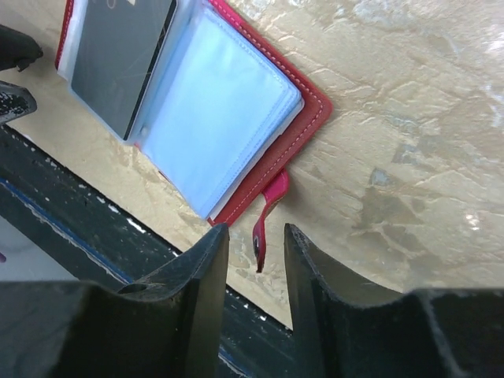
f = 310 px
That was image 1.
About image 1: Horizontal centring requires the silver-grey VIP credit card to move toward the right.
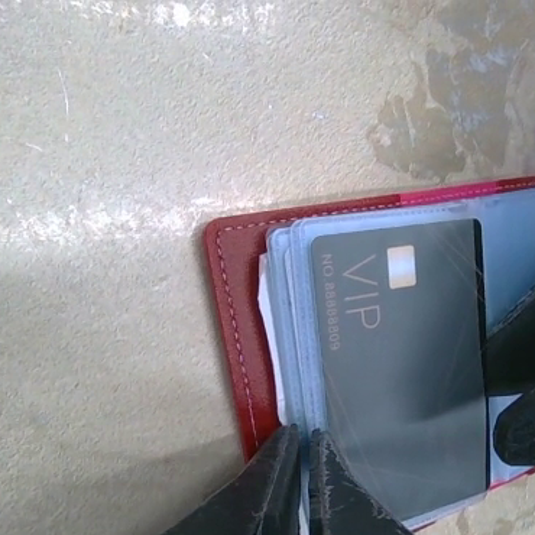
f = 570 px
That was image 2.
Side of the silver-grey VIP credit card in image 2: right.
